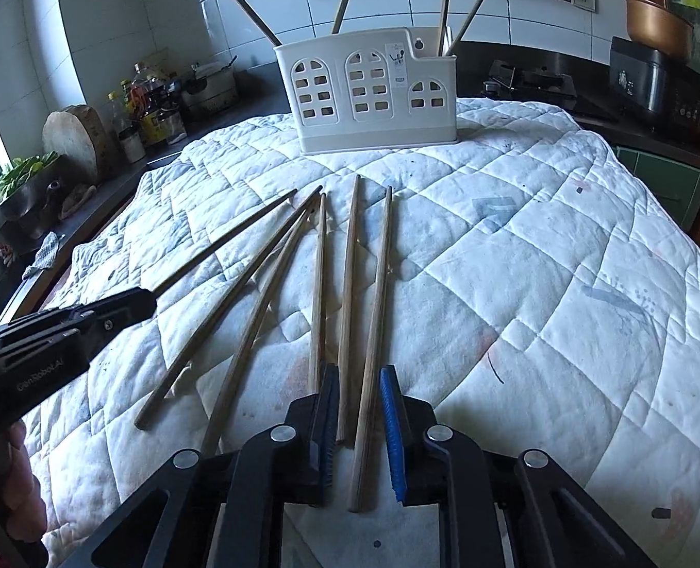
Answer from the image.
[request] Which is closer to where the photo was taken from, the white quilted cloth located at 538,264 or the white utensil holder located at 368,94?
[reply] white quilted cloth
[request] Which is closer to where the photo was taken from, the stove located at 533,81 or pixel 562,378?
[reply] pixel 562,378
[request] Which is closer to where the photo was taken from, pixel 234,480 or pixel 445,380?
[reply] pixel 234,480
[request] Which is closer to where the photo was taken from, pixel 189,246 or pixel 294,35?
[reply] pixel 189,246
